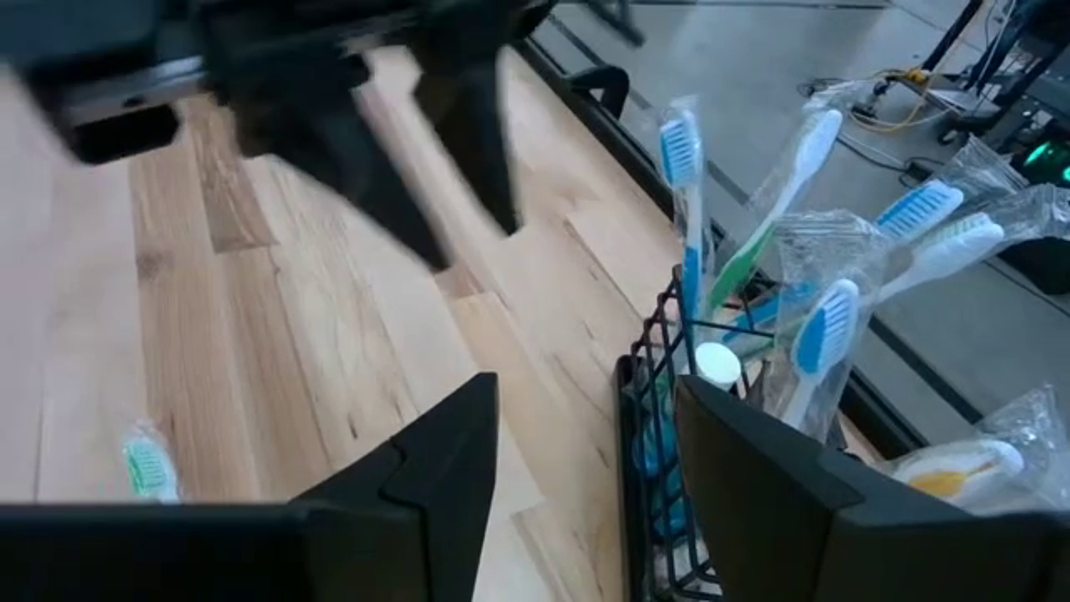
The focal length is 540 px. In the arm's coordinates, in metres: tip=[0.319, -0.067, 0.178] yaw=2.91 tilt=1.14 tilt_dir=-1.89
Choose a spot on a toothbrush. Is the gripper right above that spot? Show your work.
Toothbrush: pixel (823, 341)
Where the gripper would land: below the picture
Gap right in the picture ≈ 0.081 m
Gap up in the picture ≈ 0.042 m
Picture right, in the arm's axes = (cos(yaw), sin(yaw)) = (cos(2.91), sin(2.91)) = (-0.973, 0.230)
Picture up, in the arm's axes = (-sin(yaw), cos(yaw)) = (-0.230, -0.973)
Move = gap right × picture right + gap up × picture up = 0.081 × (-0.973, 0.230) + 0.042 × (-0.230, -0.973) = (-0.088, -0.022) m
Goal = tip + move = (0.319, -0.067) + (-0.088, -0.022) = (0.231, -0.089) m
Distance to move = √((-0.088)² + (-0.022)²) = 0.091 m
Lined up (within 0.02 m)? 0.091 ≥ 0.02, so no
